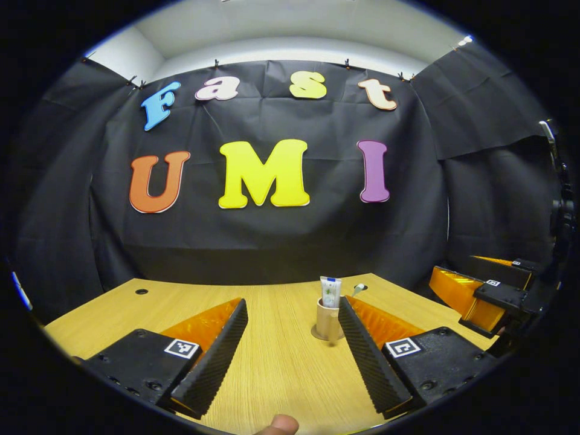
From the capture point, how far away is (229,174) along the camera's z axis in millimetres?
520

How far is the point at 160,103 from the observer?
1.596ft

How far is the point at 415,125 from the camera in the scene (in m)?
0.52

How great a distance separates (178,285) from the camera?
1.654ft

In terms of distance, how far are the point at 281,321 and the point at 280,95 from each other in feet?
2.46

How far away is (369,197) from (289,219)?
0.836 ft

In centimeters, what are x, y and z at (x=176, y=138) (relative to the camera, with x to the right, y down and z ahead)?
(-38.5, -30.9, 52.2)

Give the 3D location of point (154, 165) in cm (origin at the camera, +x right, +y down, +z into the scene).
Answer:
(-45.2, -19.9, 50.6)

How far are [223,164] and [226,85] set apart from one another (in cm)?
35.6

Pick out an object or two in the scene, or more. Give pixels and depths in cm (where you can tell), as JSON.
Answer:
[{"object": "round coaster", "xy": [315, 333]}, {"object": "wooden desktop", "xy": [280, 368], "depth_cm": 24.7}, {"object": "white toothpaste tube", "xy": [330, 292]}]

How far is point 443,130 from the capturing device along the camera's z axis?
45.4cm

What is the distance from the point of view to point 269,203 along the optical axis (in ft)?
1.75

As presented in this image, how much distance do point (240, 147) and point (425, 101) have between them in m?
0.73

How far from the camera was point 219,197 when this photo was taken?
0.52 metres

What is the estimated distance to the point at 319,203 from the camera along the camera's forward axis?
0.54 metres
